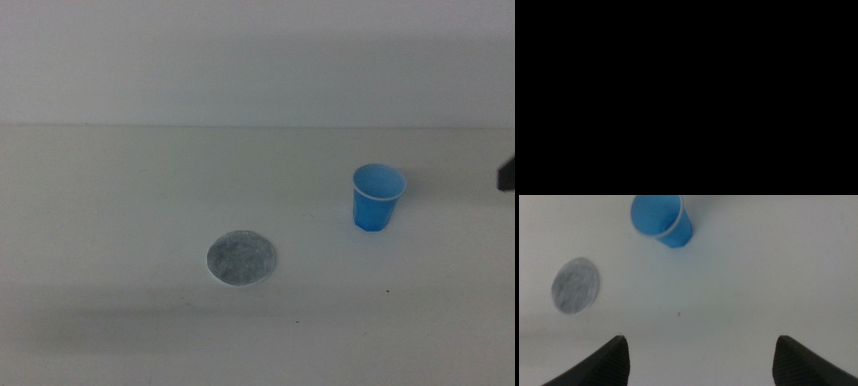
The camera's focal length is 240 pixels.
### Along the viewing direction, how far away is the mat near (576,285)?
A. 5 cm B. 41 cm C. 20 cm D. 10 cm
B

### distance camera pixel (618,303)
A. 38 cm B. 4 cm C. 18 cm D. 9 cm
A

### Calculate the distance from pixel (734,223) to the cup near (661,219).
A. 27 cm B. 10 cm C. 6 cm D. 17 cm
B

### please estimate depth for the cup near (661,219)
A. 71 cm B. 148 cm C. 34 cm
C

### Pixel (757,277) is how far from the camera?
A. 32 cm B. 10 cm C. 18 cm
A

### I'd like the distance from the camera to pixel (702,366).
A. 8 cm B. 16 cm C. 4 cm D. 32 cm
D

### Need the closer of pixel (734,223) and pixel (534,376) to the camera.
A. pixel (534,376) B. pixel (734,223)
B

### What distance separates pixel (806,271) from the camera?
A. 15 cm B. 30 cm
B

